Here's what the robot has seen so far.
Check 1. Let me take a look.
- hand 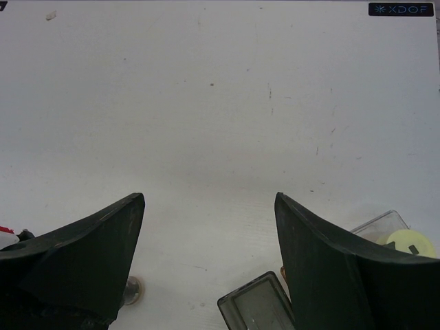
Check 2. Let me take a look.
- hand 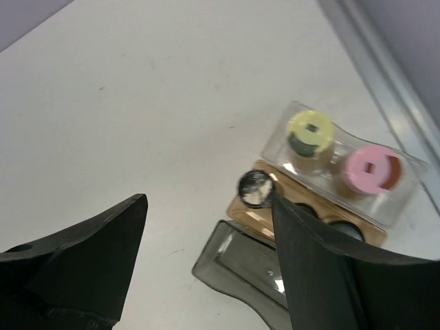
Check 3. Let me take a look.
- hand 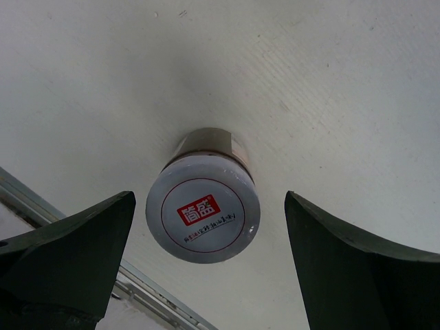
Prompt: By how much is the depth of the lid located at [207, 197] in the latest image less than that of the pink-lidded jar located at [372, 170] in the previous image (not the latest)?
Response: 11 cm

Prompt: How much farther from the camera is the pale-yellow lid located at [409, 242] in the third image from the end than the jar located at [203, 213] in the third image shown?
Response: 14 cm

